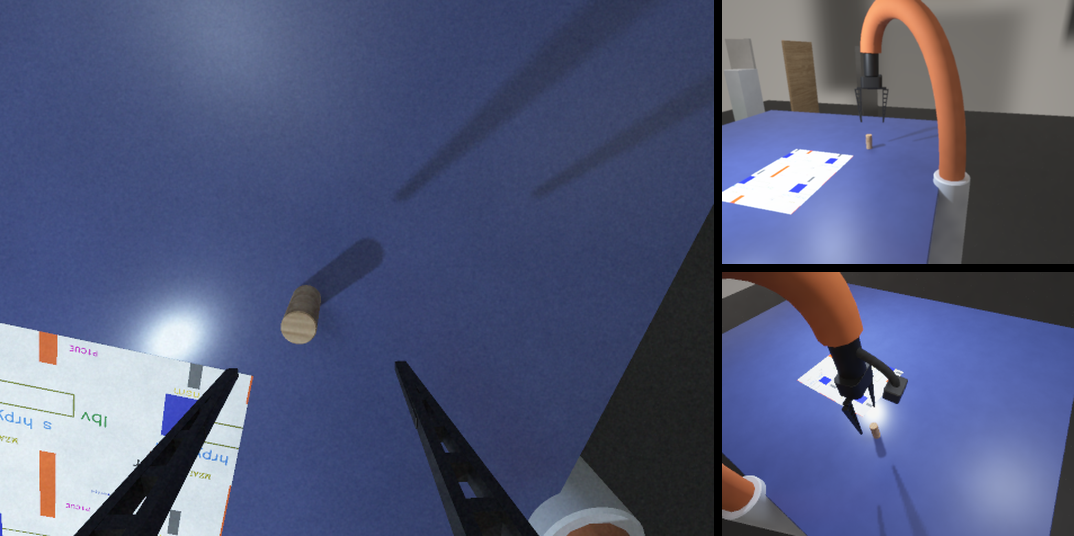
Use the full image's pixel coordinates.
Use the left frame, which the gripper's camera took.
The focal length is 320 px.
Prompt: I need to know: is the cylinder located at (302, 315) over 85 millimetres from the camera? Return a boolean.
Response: True

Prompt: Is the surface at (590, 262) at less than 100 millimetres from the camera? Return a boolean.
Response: False

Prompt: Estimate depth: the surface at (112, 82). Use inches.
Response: 7.1 inches.

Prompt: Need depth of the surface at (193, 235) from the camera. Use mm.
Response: 206 millimetres.

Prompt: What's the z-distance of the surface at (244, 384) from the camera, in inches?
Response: 9.3 inches.

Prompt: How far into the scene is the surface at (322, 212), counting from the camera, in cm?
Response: 20.9 centimetres.

